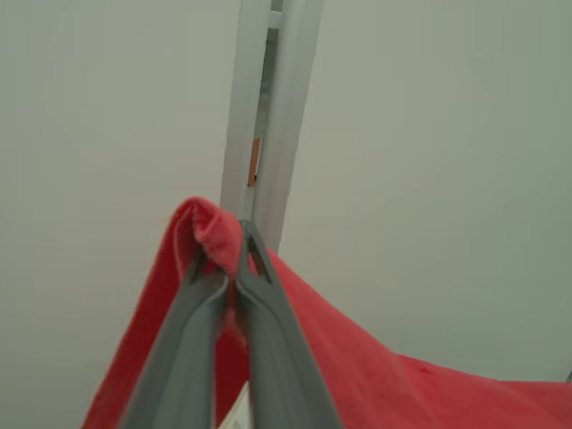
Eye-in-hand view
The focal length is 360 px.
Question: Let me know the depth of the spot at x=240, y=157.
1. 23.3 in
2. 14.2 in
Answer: 2

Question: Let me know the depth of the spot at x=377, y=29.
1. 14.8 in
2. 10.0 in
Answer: 1

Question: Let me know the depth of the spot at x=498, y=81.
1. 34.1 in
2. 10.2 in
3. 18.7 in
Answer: 3

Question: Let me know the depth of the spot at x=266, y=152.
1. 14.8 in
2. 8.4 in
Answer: 1

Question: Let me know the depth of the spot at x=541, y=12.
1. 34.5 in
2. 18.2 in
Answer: 2

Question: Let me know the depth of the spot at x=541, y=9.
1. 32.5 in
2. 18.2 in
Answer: 2

